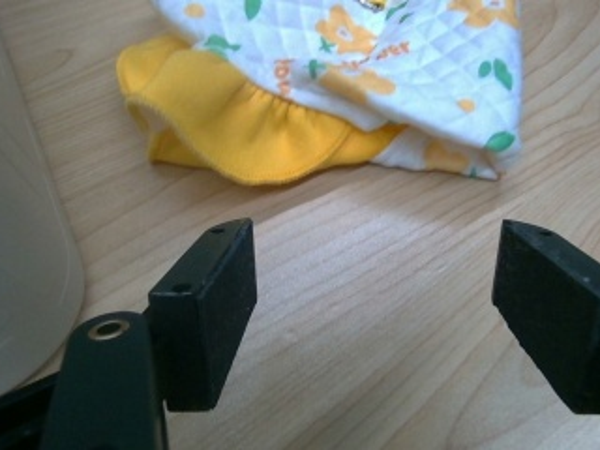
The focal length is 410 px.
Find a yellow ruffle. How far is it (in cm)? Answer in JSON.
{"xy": [220, 126], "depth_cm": 13.1}
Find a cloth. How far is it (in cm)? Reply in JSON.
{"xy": [289, 89], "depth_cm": 14.2}
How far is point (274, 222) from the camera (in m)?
0.146
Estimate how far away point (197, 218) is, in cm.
14.5
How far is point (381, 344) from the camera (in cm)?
12.6
